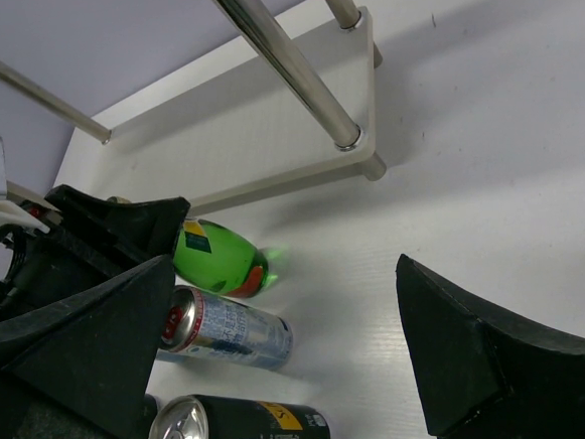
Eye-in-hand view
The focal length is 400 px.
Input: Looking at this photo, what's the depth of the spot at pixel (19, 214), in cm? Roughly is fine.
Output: About 26 centimeters
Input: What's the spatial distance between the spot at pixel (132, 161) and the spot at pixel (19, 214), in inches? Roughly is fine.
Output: About 14 inches
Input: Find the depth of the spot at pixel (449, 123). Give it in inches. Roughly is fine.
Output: About 15 inches
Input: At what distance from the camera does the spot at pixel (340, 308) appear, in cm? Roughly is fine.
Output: About 38 centimeters
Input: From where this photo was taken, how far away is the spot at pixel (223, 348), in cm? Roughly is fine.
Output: About 33 centimeters
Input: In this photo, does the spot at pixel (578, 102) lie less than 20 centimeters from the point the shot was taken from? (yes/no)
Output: No
